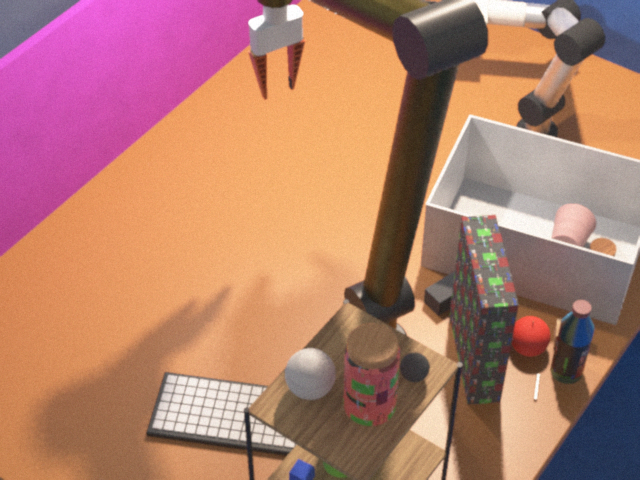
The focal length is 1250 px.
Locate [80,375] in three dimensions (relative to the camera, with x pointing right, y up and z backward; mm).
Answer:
(-425, -241, -2214)

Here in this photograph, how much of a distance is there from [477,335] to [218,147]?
2.696 ft

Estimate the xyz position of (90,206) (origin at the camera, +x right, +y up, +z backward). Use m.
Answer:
(-0.459, 0.067, -2.493)

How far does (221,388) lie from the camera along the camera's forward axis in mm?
2174

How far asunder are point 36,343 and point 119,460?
304mm

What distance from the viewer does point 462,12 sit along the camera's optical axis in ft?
5.167

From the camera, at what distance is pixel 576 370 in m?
2.173

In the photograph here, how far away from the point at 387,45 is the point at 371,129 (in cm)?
28.4

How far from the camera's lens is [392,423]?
1.622 meters

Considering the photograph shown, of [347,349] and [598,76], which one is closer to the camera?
[347,349]

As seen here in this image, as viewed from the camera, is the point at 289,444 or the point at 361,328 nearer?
the point at 361,328

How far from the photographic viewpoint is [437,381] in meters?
1.667

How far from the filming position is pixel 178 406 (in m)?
2.149

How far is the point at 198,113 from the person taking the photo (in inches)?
105.46

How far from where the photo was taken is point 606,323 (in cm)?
229.3

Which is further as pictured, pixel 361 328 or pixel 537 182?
pixel 537 182

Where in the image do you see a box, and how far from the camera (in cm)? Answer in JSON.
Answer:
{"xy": [482, 309], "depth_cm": 197.6}

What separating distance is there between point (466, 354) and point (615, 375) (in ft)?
3.115
